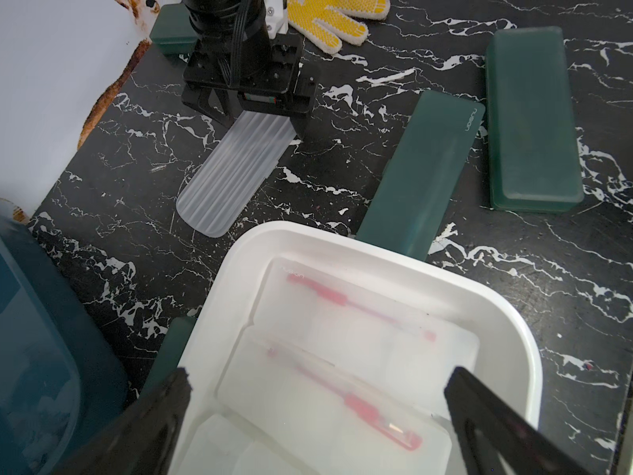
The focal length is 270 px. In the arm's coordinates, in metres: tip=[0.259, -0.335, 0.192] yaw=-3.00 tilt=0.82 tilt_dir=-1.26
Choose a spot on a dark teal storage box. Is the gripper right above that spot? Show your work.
Dark teal storage box: at (38, 378)
Where the gripper would land: (352, 350)
Offset right in the image ≈ -0.377 m
Offset up in the image ≈ -0.034 m
Image right, in the arm's axes = (cos(yaw), sin(yaw)) = (cos(-3.00), sin(-3.00)) = (-0.990, -0.141)
Image up, in the arm's axes = (-sin(yaw), cos(yaw)) = (0.141, -0.990)
Move = offset right × image right + offset up × image up = -0.377 × (-0.990, -0.141) + (-0.034) × (0.141, -0.990) = (0.368, 0.087) m
Target = tip + move = (0.259, -0.335) + (0.368, 0.087) = (0.627, -0.248) m
Distance to move = √(0.368² + 0.087²) = 0.378 m
Lined up (within 0.02 m)? 0.378 ≥ 0.02, so no
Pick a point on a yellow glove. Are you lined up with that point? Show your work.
Yellow glove: at (317, 18)
Where the gripper would land: (352, 350)
Offset right in the image ≈ -0.032 m
Offset up in the image ≈ 0.412 m
Image right, in the arm's axes = (cos(yaw), sin(yaw)) = (cos(-3.00), sin(-3.00)) = (-0.990, -0.141)
Image up, in the arm's axes = (-sin(yaw), cos(yaw)) = (0.141, -0.990)
Move = offset right × image right + offset up × image up = -0.032 × (-0.990, -0.141) + 0.412 × (0.141, -0.990) = (0.090, -0.403) m
Target = tip + move = (0.259, -0.335) + (0.090, -0.403) = (0.349, -0.738) m
Distance to move = √(0.090² + (-0.403)²) = 0.413 m
Lined up (within 0.02 m)? 0.413 ≥ 0.02, so no
